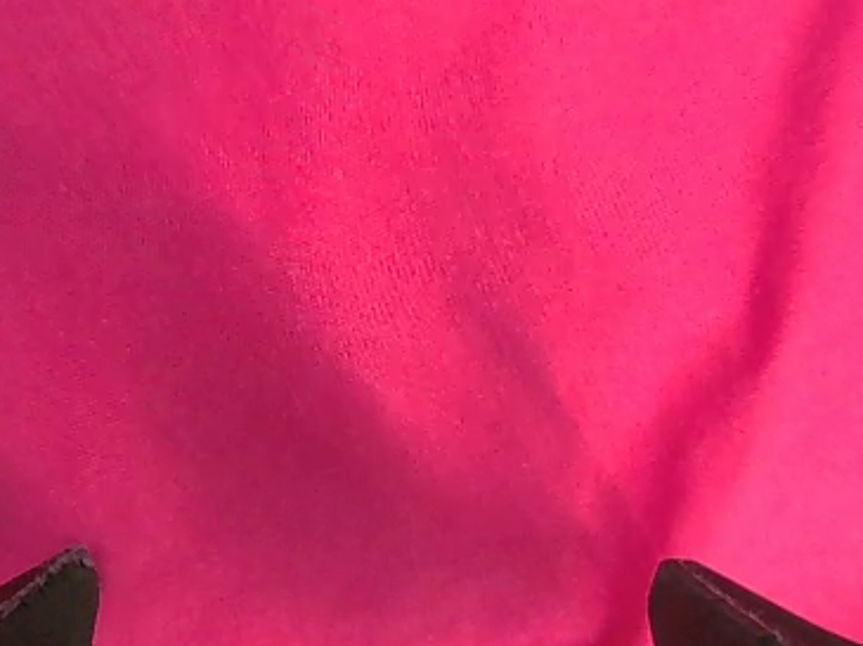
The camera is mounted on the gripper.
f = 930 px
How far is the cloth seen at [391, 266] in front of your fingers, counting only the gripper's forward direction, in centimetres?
3.0 centimetres
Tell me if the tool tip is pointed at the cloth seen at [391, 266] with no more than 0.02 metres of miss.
no
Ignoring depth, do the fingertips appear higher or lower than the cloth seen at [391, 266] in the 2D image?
lower
